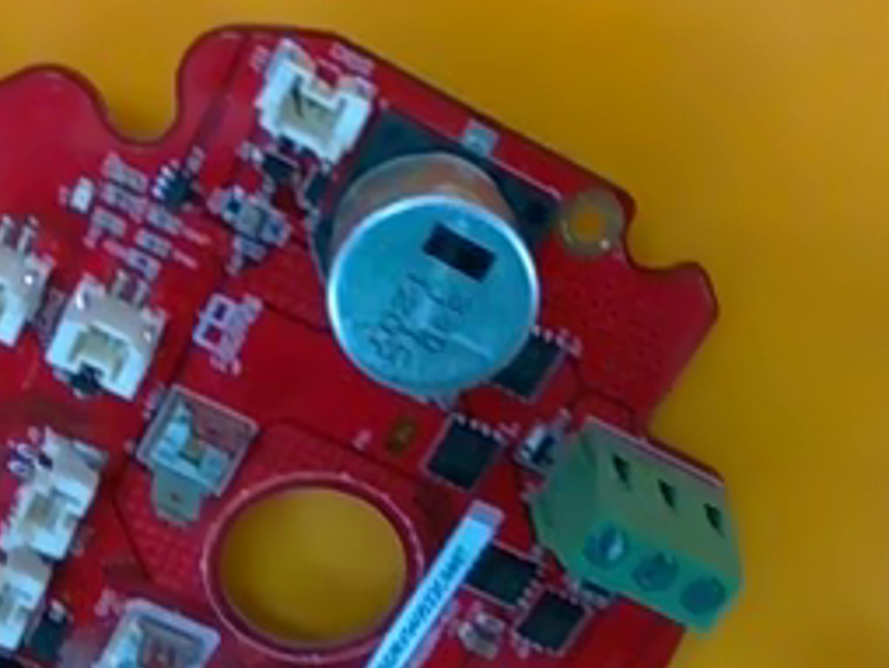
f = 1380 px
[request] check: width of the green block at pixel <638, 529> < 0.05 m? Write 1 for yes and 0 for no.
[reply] 1
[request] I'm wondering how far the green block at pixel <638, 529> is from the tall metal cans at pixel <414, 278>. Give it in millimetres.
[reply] I'd say 31 mm.
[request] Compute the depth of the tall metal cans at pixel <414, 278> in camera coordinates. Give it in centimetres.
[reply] Maybe 10.4 cm.
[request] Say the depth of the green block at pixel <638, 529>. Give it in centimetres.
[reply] Close to 11.7 cm.
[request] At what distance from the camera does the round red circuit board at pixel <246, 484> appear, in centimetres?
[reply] Roughly 13.0 cm from the viewpoint.
